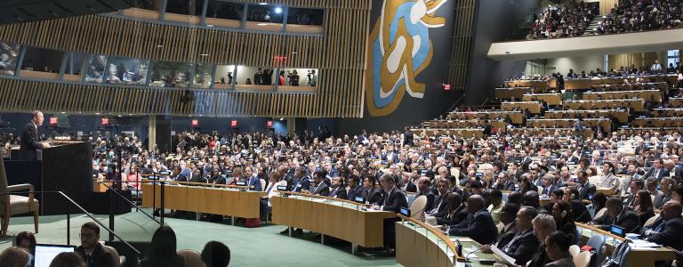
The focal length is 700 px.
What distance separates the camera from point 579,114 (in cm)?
2641

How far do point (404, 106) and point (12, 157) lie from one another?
72.5 ft

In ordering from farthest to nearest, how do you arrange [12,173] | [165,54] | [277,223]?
[277,223] > [12,173] > [165,54]

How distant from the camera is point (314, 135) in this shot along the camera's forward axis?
29281 mm

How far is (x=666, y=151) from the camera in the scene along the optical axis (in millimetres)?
16984

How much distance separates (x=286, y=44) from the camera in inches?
1075

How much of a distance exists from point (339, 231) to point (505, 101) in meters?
22.3

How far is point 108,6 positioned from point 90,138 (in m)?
4.32

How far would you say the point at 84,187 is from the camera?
761cm

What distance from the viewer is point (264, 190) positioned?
14531 millimetres

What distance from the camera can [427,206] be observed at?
10.2 metres

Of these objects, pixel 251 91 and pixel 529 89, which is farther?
pixel 529 89

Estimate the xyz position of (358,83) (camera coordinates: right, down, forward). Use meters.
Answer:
(0.71, -2.06, 28.55)

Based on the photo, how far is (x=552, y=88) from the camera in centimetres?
3241

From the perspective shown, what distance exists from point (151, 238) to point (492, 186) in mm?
10987

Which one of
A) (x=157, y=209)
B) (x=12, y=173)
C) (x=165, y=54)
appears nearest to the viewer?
(x=157, y=209)

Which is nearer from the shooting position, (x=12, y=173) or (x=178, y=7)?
(x=178, y=7)

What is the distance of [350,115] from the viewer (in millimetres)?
28734

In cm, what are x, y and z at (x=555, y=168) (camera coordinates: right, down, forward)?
(491, 81, 1602)

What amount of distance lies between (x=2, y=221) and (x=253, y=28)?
2089 centimetres

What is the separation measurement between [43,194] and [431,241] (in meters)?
4.26

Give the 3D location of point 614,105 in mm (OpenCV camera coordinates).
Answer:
(10544, -1084, 26969)

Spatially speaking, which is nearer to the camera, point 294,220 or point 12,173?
point 12,173
